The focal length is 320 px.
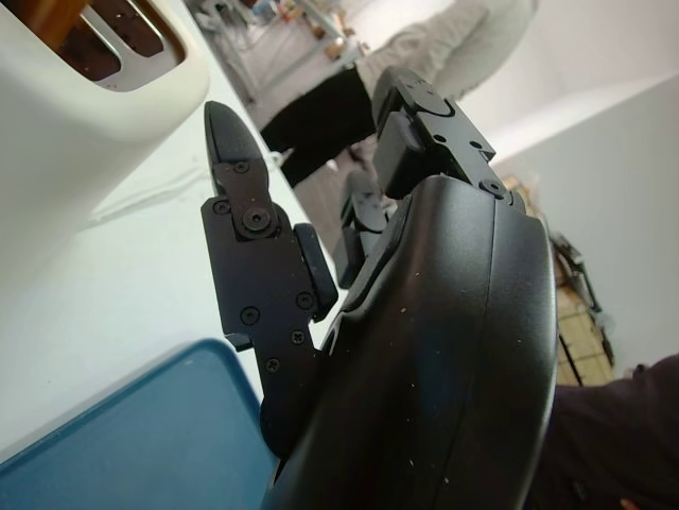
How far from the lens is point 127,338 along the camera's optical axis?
242mm

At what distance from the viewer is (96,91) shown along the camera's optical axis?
0.106m

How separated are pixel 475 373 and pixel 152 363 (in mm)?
261

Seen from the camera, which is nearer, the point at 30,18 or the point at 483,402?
the point at 483,402

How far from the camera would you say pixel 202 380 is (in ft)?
0.904

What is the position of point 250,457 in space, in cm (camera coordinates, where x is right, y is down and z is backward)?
(-6.8, 18.5, -28.2)

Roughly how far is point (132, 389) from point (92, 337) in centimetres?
4.6

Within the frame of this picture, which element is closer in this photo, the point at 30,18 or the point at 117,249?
the point at 30,18

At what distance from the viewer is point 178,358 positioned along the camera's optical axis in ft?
0.868

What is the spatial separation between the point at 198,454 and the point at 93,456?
7.6 centimetres

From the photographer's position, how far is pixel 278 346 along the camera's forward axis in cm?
7.0

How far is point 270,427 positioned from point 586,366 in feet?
7.382

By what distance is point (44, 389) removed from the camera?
0.188 metres

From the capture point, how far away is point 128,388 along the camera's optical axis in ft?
0.735

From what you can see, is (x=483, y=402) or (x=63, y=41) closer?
(x=483, y=402)

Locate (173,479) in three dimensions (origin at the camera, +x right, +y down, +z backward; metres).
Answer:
(-0.110, 0.164, -0.224)

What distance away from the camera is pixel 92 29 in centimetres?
11.2
